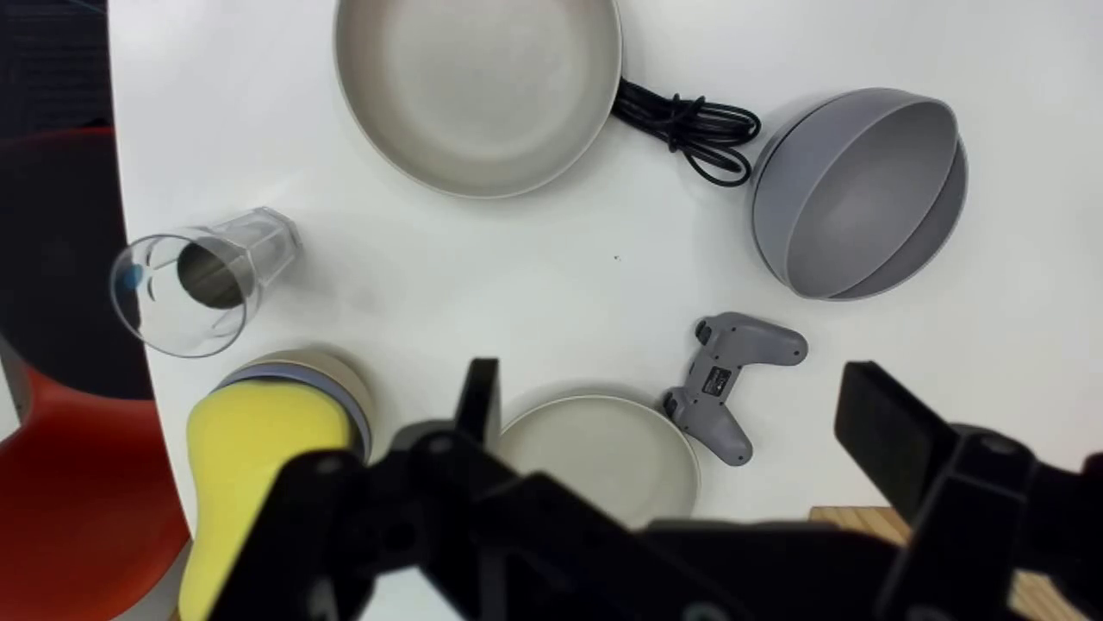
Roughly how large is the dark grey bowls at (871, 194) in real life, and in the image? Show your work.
True size ≈ 17.3 cm
Edge pixels: (753, 194), (964, 194)
Size in pixels = 964 − 753 = 211 px
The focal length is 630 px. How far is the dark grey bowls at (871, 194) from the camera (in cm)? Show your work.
Depth = focal length × true size / size in pixels = 630 × 17.3 / 211 = 51.7 cm
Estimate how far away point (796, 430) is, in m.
0.661
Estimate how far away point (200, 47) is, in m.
0.524
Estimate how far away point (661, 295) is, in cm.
60.6
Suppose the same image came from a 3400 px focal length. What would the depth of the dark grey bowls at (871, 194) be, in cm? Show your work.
Depth = focal length × true size / size in pixels = 3400 × 17.3 / 211 = 278.8 cm
